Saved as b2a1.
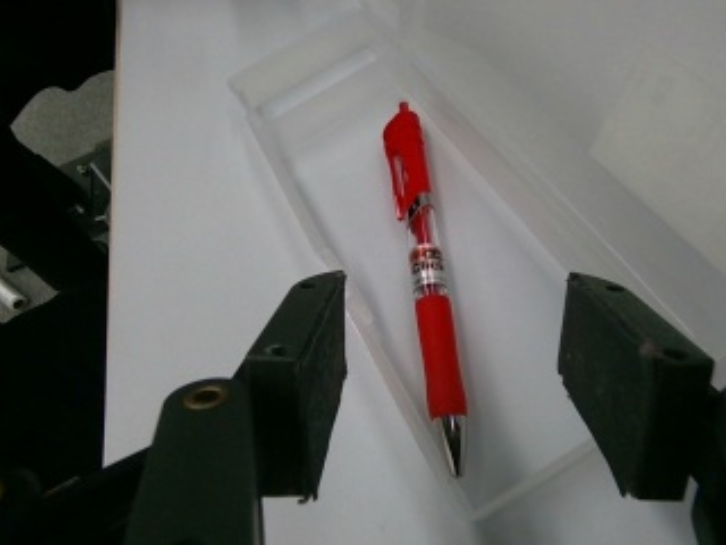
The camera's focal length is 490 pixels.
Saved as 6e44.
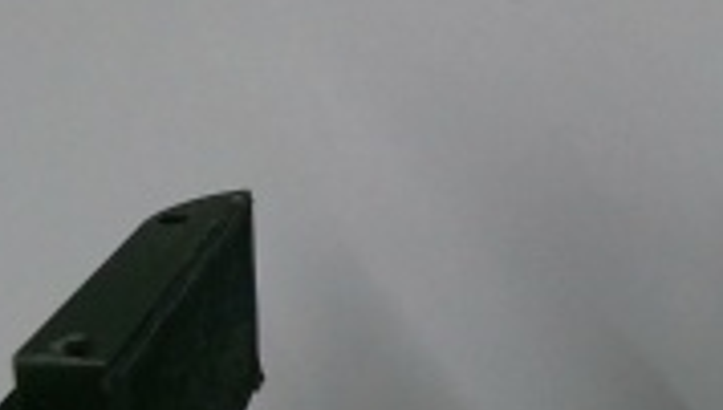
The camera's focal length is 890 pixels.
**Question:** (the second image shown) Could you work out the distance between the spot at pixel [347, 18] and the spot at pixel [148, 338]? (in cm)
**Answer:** 10.9

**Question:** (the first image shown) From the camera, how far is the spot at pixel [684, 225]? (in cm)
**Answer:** 11.4

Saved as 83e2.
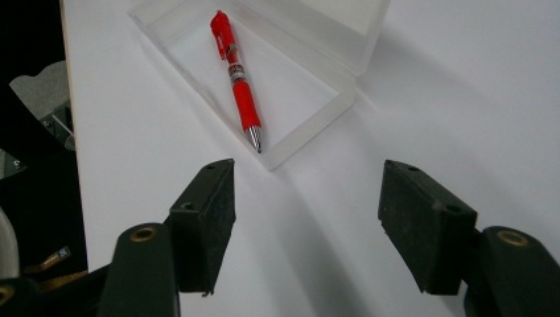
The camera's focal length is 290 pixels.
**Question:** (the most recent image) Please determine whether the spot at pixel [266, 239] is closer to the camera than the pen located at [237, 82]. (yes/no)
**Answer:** yes

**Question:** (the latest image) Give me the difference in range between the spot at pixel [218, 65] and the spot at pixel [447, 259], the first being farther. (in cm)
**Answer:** 15.2

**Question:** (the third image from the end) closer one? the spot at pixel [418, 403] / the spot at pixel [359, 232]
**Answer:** spot at pixel [418, 403]

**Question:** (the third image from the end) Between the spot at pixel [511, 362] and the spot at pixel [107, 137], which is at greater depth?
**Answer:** spot at pixel [107, 137]

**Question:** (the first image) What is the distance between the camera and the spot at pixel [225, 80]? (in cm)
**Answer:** 27.1

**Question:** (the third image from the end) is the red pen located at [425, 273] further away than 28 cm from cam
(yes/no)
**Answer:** no

